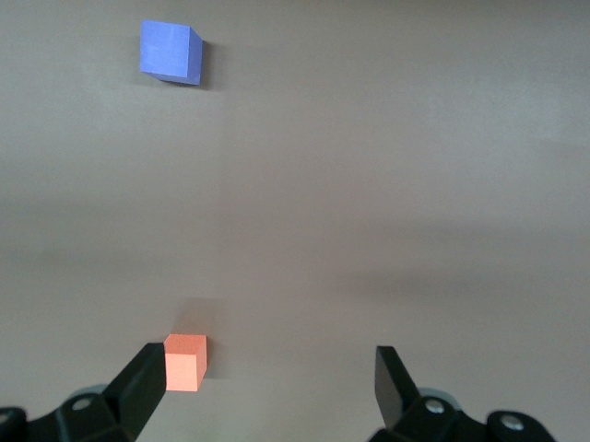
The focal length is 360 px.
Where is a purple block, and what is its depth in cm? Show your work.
Pixel: (171, 52)
Edge pixels: (140, 48), (201, 57)
Apparent span = √((201 − 140)² + (57 − 48)²) = 62 px
True span ≈ 7.6 cm
Depth = focal length × true span ÷ apparent span = 360 × 7.6 ÷ 62 = 44.1 cm
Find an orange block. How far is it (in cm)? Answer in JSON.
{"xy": [185, 363], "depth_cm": 53.5}
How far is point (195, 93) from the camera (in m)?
0.504
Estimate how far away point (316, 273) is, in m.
0.565
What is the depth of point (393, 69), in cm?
50.0
